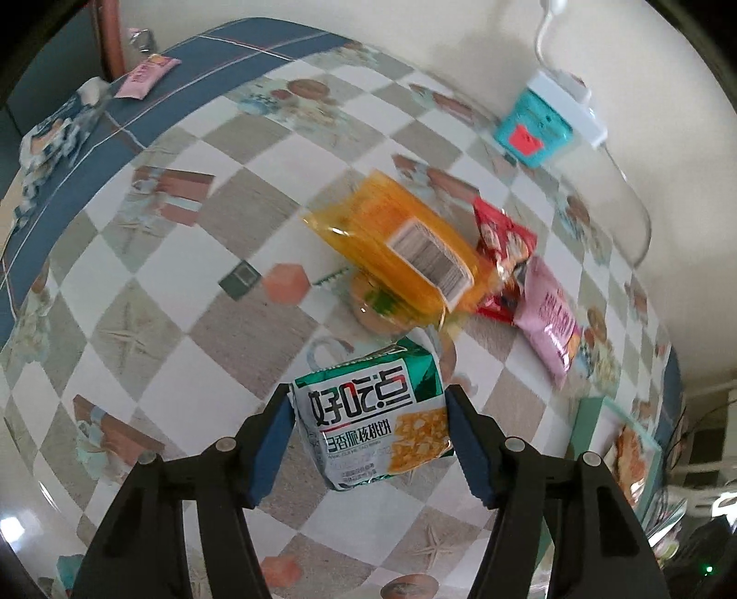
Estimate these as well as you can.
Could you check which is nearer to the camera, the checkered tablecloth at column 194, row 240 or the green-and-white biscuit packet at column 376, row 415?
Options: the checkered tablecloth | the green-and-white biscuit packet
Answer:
the green-and-white biscuit packet
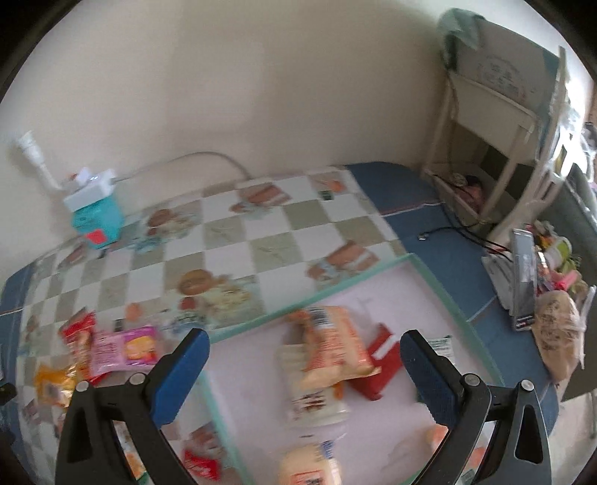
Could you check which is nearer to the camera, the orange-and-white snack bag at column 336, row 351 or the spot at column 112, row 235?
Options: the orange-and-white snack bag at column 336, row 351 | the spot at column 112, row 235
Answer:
the orange-and-white snack bag at column 336, row 351
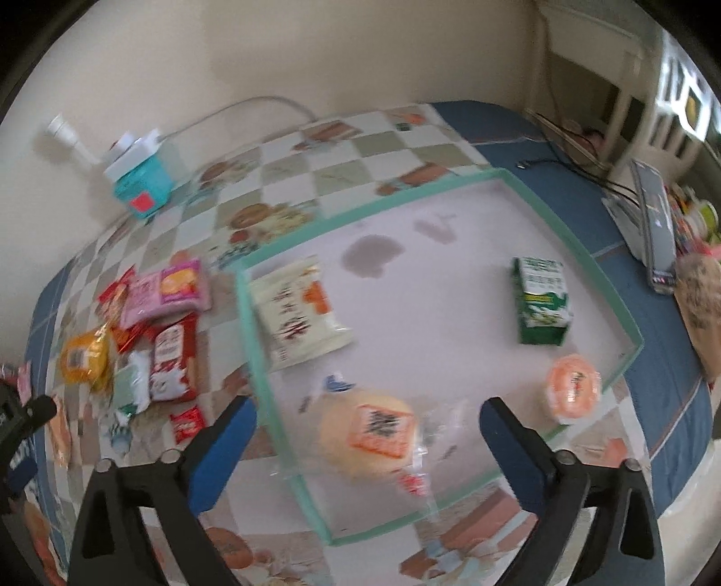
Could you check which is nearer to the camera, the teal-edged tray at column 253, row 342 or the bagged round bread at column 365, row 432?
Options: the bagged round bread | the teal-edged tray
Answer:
the bagged round bread
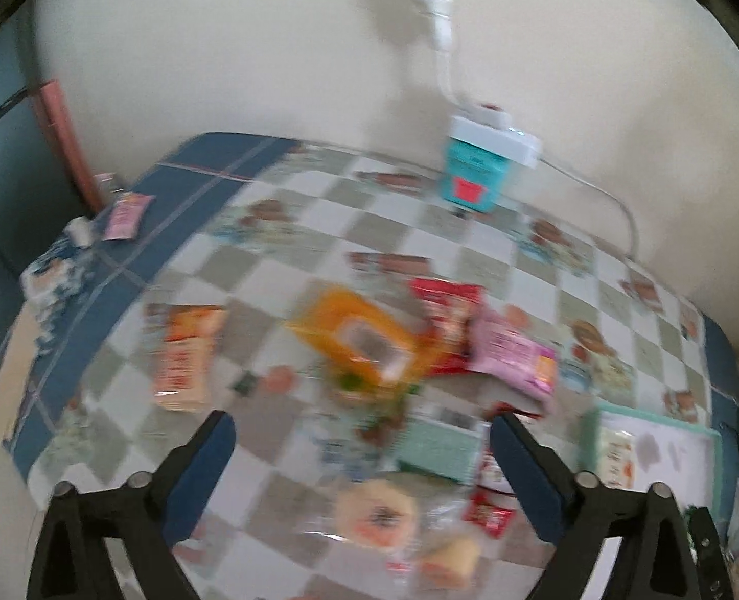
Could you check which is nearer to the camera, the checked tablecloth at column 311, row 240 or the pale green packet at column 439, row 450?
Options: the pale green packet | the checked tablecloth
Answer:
the pale green packet
